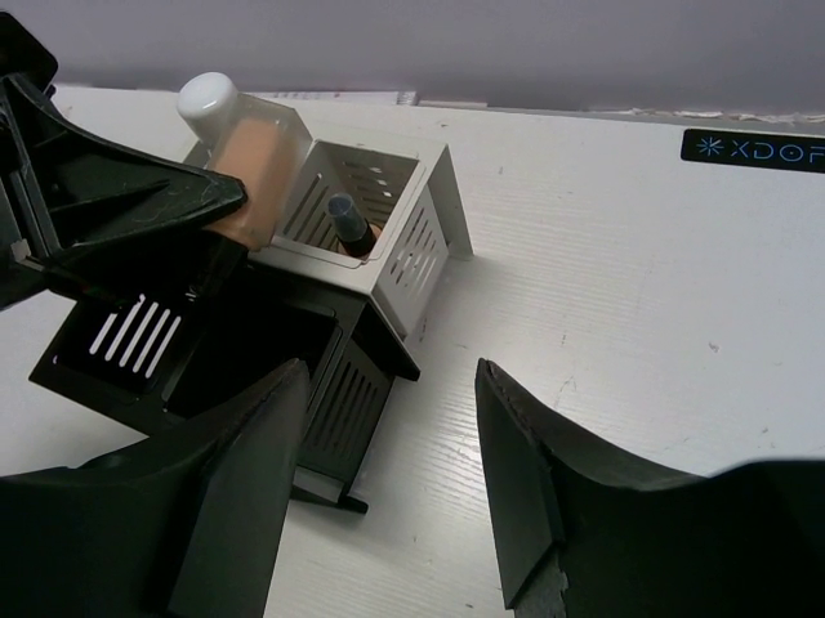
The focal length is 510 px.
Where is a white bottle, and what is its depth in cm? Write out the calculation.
Position in the image: (208, 97)
Endpoints: (192, 130), (217, 74)
Size in pixels = √((217 − 192)² + (130 − 74)²) = 61 px
Physical size ≈ 3.5 cm
Depth = focal length × physical size / size in pixels = 510 × 3.5 / 61 = 29.3 cm
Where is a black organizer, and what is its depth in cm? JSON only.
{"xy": [271, 316], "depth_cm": 30.6}
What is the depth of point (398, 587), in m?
0.324
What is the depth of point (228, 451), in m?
0.088
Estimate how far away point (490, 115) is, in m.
0.470
